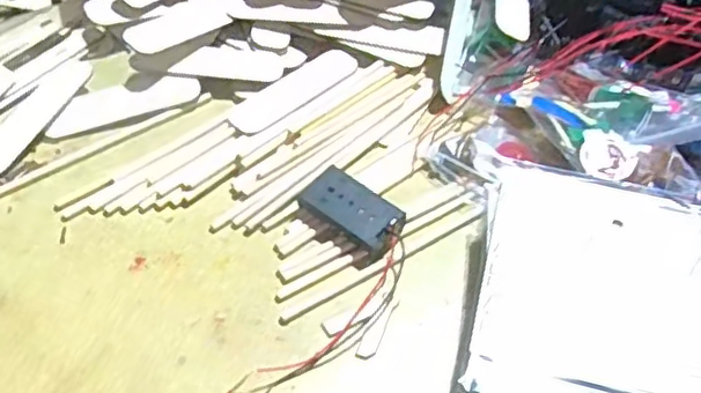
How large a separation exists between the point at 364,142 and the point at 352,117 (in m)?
0.022

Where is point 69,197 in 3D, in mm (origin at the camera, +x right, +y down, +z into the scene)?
(-169, 0, 433)

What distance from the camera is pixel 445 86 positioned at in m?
0.496

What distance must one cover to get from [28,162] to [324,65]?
0.673 ft

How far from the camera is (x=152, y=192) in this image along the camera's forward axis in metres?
0.436

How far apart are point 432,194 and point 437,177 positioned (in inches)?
0.62

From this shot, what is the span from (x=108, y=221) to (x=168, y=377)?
0.111 meters

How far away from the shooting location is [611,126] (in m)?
0.445

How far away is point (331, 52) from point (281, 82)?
48 millimetres

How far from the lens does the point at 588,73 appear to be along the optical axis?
0.476m

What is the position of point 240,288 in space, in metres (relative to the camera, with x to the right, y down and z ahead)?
(-0.061, 0.051, 0.398)

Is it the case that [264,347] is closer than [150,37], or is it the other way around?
[264,347]

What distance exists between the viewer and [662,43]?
1.487ft

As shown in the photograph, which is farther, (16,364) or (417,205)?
(417,205)

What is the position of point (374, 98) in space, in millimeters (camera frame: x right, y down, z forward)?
(16, -67, 495)

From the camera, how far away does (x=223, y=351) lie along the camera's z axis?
37.2 centimetres

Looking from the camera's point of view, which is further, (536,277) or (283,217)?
(283,217)

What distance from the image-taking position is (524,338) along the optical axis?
13.47 inches

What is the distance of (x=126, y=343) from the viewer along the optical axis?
37.3cm

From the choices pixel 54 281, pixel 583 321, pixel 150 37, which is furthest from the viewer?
pixel 150 37

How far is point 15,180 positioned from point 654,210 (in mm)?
375

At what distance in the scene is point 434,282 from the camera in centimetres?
40.5

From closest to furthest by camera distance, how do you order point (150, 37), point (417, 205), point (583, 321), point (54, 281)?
point (583, 321) → point (54, 281) → point (417, 205) → point (150, 37)
